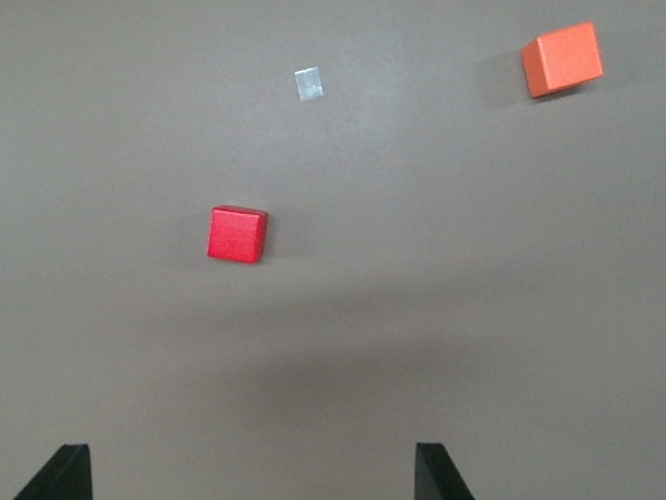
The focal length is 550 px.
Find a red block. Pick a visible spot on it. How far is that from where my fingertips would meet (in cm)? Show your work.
Where the fingertips would meet: at (254, 456), depth ≈ 16.4 cm
Red block: at (235, 227), depth ≈ 53.4 cm
Ahead = object depth − fingertip depth = 53.4 − 16.4 = 37.0 cm
Right of the fingertips ≈ -4.1 cm
Down from the fingertips ≈ -8.3 cm
Distance = √(ahead² + right² + down²) = √(37.0² + (-4.1)² + (-8.3)²) = 38.1 cm
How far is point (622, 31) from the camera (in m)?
0.520
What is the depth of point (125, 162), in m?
0.581
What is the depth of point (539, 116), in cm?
53.6
